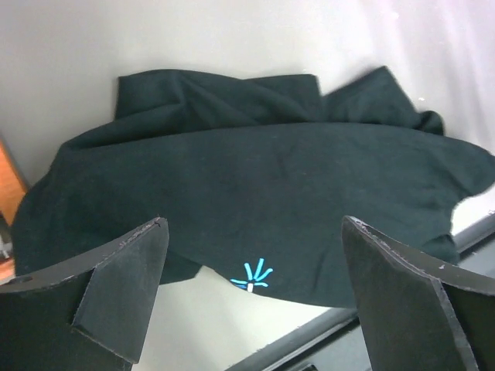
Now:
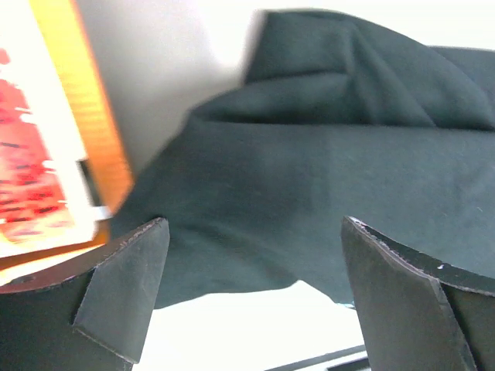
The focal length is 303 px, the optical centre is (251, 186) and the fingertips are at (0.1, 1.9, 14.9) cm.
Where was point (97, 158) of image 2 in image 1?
[4, 194]
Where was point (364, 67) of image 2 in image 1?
[196, 98]
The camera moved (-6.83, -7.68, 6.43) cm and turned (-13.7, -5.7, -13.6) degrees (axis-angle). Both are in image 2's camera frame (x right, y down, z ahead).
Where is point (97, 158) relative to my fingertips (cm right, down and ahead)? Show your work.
Same point in image 1: (4, 194)
Lens distortion: small
Corrected for the turn = (4, 194) rotated by (13.7, 5.7, 13.6) degrees = (54, 69)
Shift in y = 69 - 158 = -89 px
Pixels from centre = 69 - 186 = -117 px
Depth = (focal length × move down - pixels from centre × move ahead) / shift = (303 × (-7.68) - (-117) × 6.43) / (-89) = (-2327.04 - (-752.31)) / (-89) = -1574.73 / (-89) = 17.7 cm
Right of the camera = (x - centre x) × depth / focal length = (97 - 251) × 17.7 / 303 = -9.0 cm
Down from the camera = (y - centre y) × depth / focal length = (158 - 186) × 17.7 / 303 = -1.6 cm
From the fingertips = (right, down, depth) - fingertips = (-9.0, -1.6, 17.7) - (0.1, 1.9, 14.9) = (-9.1, -3.5, 2.8) cm
If I closed now, would that point be between the fingertips? no
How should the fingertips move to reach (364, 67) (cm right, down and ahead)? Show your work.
Same point in image 1: (196, 98)
Lens distortion: small
Corrected for the turn = (196, 98) rotated by (13.7, 5.7, 13.6) degrees = (256, 5)
Shift in x = 256 - 364 = -108 px
Pixels from centre = 256 - 251 = 5 px
Depth = (focal length × move right - pixels from centre × move ahead) / shift = (303 × (-6.83) - 5 × 6.43) / (-108) = (-2069.49 - 32.15) / (-108) = -2101.64 / (-108) = 19.5 cm
Right of the camera = (x - centre x) × depth / focal length = (364 - 251) × 19.5 / 303 = 7.3 cm
Down from the camera = (y - centre y) × depth / focal length = (67 - 186) × 19.5 / 303 = -7.7 cm
From the fingertips = (right, down, depth) - fingertips = (7.3, -7.7, 19.5) - (0.1, 1.9, 14.9) = (7.2, -9.6, 4.6) cm
If I closed now, would that point be between the fingertips? no
